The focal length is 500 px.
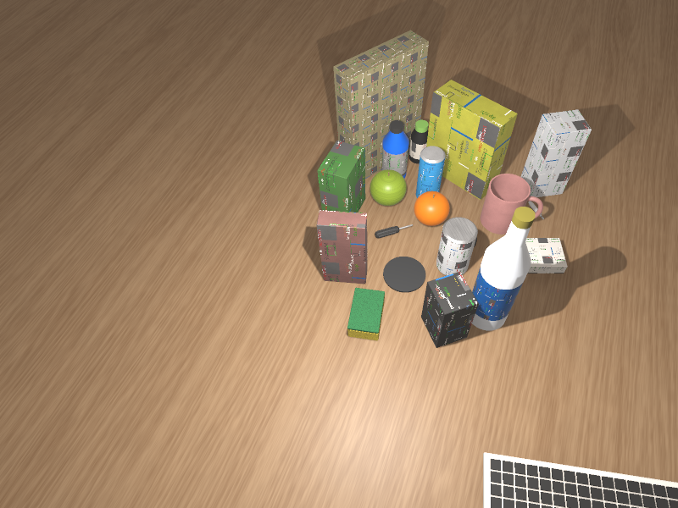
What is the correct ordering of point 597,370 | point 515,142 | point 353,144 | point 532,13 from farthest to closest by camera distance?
point 532,13 → point 515,142 → point 353,144 → point 597,370

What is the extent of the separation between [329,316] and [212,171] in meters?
0.516

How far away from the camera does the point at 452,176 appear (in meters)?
1.177

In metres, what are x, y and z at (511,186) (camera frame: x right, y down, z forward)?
(0.374, -0.146, 1.082)

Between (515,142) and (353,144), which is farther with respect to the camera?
(515,142)

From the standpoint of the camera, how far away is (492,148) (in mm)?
1031

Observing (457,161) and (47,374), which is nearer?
(47,374)

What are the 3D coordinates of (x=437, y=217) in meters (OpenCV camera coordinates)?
(0.212, -0.079, 1.070)

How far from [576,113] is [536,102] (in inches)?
13.43

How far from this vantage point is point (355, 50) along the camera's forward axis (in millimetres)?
1537

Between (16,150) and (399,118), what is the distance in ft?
3.359

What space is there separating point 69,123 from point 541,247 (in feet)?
4.199

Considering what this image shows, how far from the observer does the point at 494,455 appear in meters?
0.815

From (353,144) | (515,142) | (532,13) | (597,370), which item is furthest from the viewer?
(532,13)

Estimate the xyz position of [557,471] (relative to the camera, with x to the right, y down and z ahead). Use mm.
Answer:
(347, 346, 794)

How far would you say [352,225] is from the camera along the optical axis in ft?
2.926

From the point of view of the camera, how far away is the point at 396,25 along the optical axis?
160.7 centimetres

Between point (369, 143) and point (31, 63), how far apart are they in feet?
3.897

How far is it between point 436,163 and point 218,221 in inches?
20.10

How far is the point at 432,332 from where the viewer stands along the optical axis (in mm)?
938

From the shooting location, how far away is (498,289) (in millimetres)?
843

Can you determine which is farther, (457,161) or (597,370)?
(457,161)

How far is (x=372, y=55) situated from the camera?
100.8 centimetres
